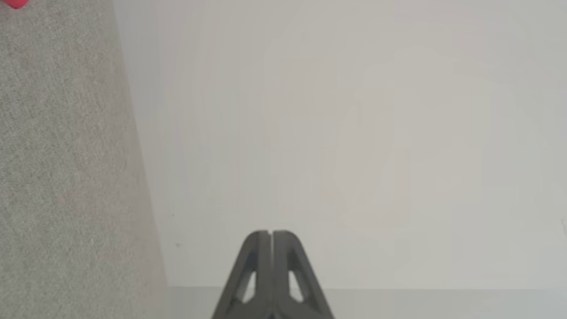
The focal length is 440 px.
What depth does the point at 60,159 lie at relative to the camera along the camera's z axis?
250 millimetres

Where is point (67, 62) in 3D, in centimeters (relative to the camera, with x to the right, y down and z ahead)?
(-12.9, -5.8, 26.2)

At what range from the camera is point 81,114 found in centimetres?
27.8

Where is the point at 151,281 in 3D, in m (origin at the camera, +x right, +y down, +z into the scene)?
(-0.129, 0.119, 0.427)

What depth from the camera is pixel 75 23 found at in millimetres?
276

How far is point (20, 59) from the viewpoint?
0.702 ft

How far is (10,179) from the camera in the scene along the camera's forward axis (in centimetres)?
20.4

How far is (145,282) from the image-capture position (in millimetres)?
402

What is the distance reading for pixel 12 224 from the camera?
20.4cm

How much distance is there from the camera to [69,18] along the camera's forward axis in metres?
0.268

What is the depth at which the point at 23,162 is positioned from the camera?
216mm

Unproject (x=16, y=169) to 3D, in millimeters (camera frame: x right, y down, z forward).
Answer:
(-128, 5, 209)
